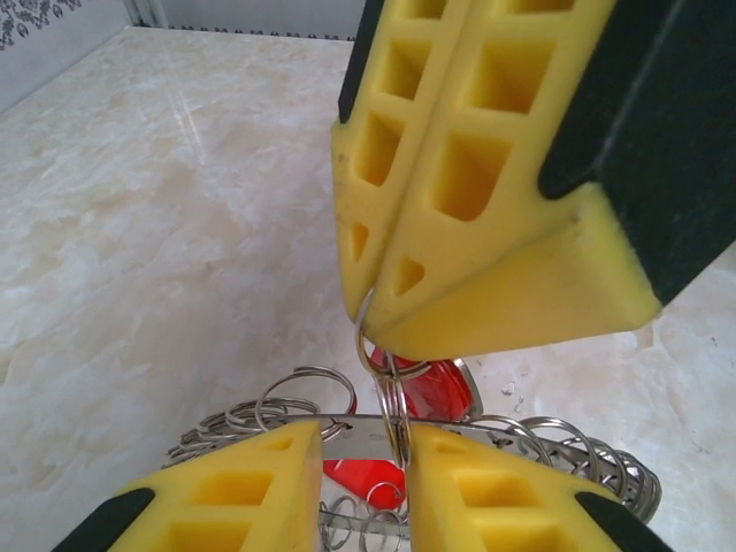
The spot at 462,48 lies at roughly 5.7 centimetres from the camera.
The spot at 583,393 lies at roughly 24.9 centimetres from the camera.
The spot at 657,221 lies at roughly 5.1 centimetres from the camera.
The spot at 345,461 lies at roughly 22.4 centimetres from the camera.
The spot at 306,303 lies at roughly 30.1 centimetres from the camera.
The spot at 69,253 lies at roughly 34.5 centimetres from the camera.
